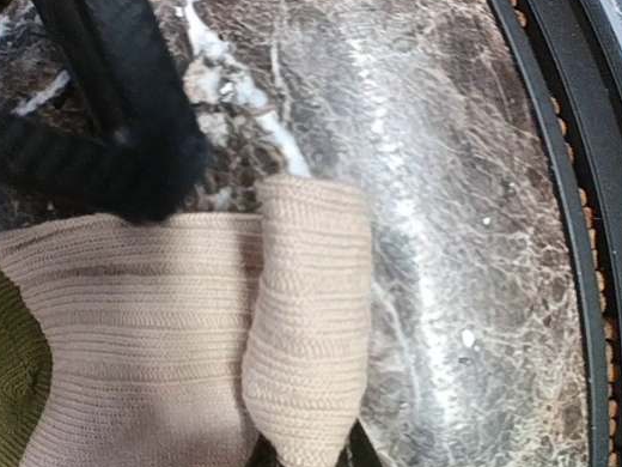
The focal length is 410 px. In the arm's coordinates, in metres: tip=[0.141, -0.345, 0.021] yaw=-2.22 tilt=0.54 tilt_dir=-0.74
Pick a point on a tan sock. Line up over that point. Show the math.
Tan sock: at (134, 333)
Where the gripper would land: (312, 429)
Error right in the picture ≈ -0.041 m
Error up in the picture ≈ 0.024 m
Picture right, in the arm's axes = (cos(yaw), sin(yaw)) = (cos(-2.22), sin(-2.22)) = (-0.605, -0.797)
Picture up, in the arm's axes = (-sin(yaw), cos(yaw)) = (0.797, -0.605)
Move = error right · picture right + error up · picture up = -0.041 · (-0.605, -0.797) + 0.024 · (0.797, -0.605) = (0.044, 0.018) m
Goal = tip + move = (0.141, -0.345) + (0.044, 0.018) = (0.185, -0.327) m
Distance to move = √(0.044² + 0.018²) = 0.048 m
Lined up to begin with (within 0.02 m)? 0.048 ≥ 0.02, so no
